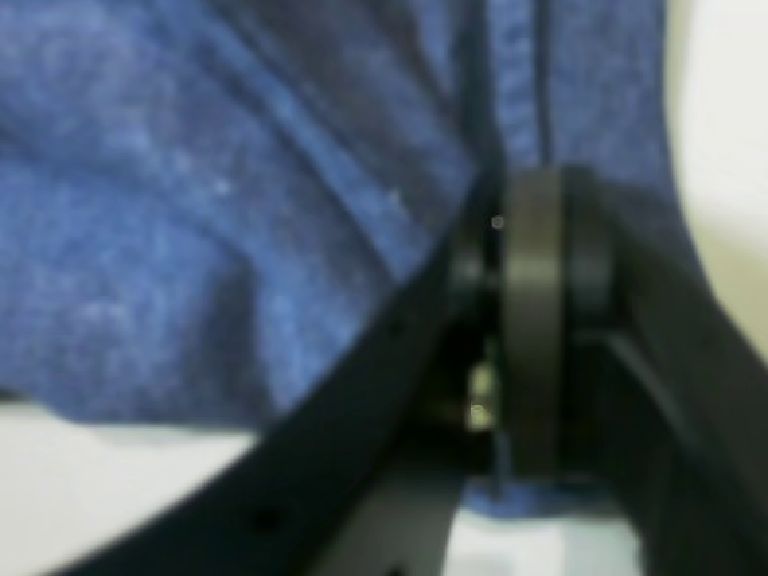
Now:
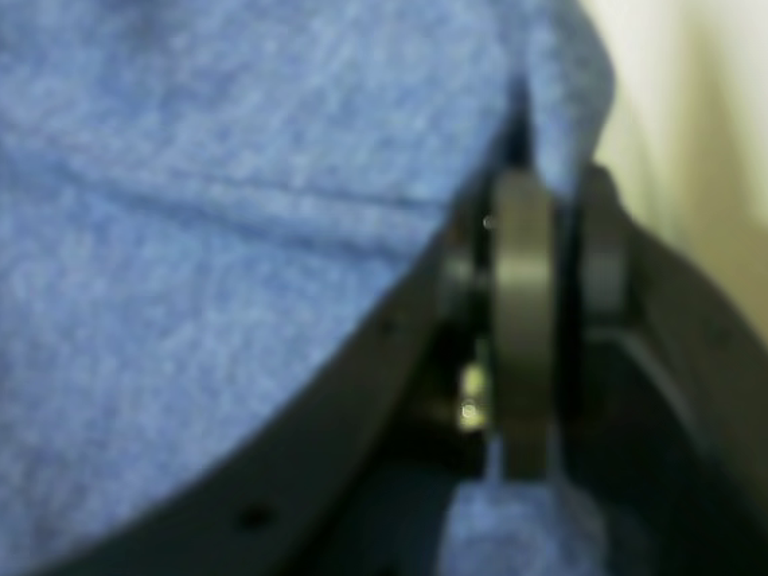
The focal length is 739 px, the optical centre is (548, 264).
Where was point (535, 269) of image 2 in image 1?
moved
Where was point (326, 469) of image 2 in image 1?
on the gripper
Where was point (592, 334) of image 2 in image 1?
on the gripper
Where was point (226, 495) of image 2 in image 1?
on the gripper
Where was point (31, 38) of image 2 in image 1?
out of view
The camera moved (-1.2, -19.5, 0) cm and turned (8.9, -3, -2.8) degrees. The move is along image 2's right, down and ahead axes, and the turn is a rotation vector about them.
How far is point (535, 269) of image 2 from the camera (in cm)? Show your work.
Match in image 1: it moved, so can't triangulate
Depth ≈ 8.9 cm
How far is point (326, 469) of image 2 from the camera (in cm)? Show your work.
Match in image 1: it moves with the camera, so can't triangulate
Depth ≈ 6.3 cm
